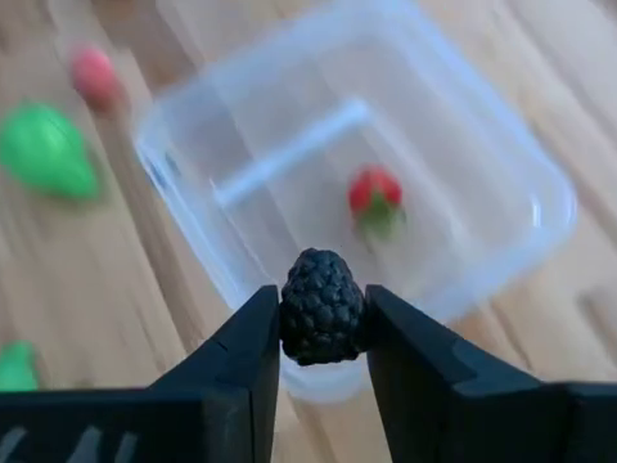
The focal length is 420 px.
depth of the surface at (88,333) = 24 cm
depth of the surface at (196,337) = 25 cm
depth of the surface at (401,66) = 30 cm
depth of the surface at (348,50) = 31 cm
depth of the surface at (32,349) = 24 cm
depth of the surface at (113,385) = 24 cm
